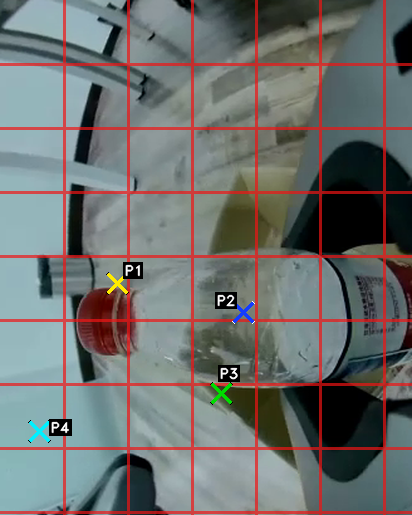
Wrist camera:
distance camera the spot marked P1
I'd say 754 millimeters.

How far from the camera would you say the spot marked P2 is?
Close to 60 millimeters.

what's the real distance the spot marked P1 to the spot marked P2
They're about 798 millimeters apart.

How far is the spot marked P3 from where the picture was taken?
The camera is 216 millimeters from the spot marked P3.

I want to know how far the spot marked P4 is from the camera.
Maybe 505 millimeters.

